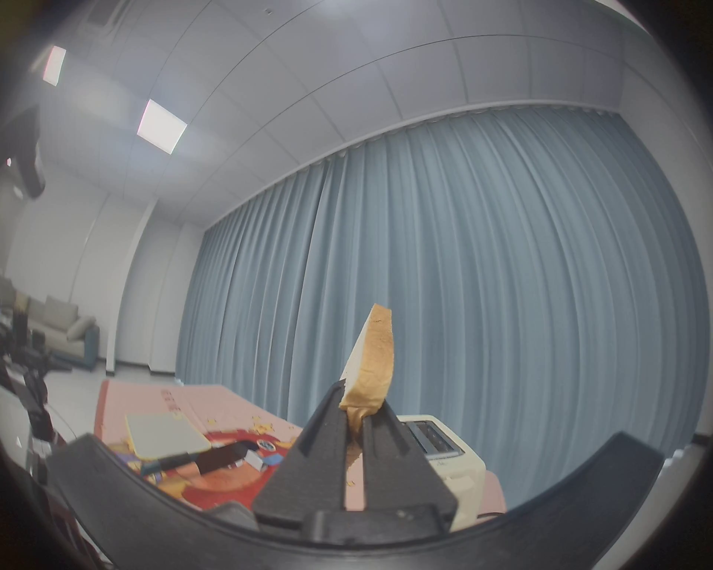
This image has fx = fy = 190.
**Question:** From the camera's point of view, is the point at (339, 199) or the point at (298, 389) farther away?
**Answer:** point at (339, 199)

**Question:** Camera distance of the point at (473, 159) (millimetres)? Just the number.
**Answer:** 1027

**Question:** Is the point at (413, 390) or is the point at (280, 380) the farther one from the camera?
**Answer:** point at (280, 380)

